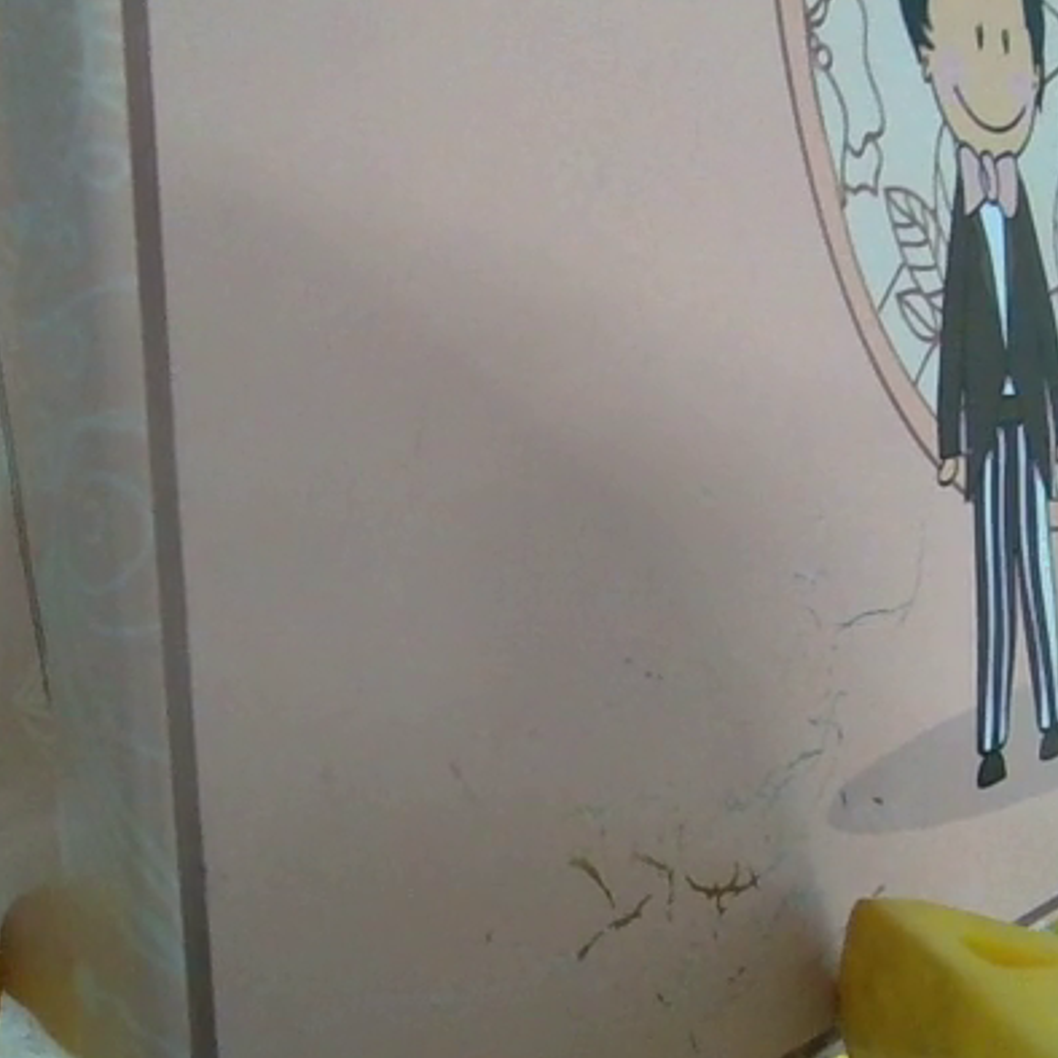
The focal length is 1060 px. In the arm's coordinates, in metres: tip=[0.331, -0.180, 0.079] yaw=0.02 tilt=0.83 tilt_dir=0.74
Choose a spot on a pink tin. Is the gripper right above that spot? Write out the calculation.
Pink tin: at (465, 460)
Where the gripper would land: (400, 957)
Gap right in the picture ≈ -0.009 m, ignoring height (the point only appears right of the landing spot because of the viewpoint)
Gap up in the picture ≈ 0.041 m
Picture right, in the arm's axes = (cos(yaw), sin(yaw)) = (cos(0.02), sin(0.02)) = (1.000, 0.020)
Picture up, in the arm's axes = (-sin(yaw), cos(yaw)) = (-0.020, 1.000)
Move = gap right × picture right + gap up × picture up = -0.009 × (1.000, 0.020) + 0.041 × (-0.020, 1.000) = (-0.010, 0.041) m
Goal = tip + move = (0.331, -0.180) + (-0.010, 0.041) = (0.321, -0.139) m
Length of the move = √((-0.010)² + 0.041²) = 0.042 m
Lined up (within 0.02 m)? 0.042 ≥ 0.02, so no
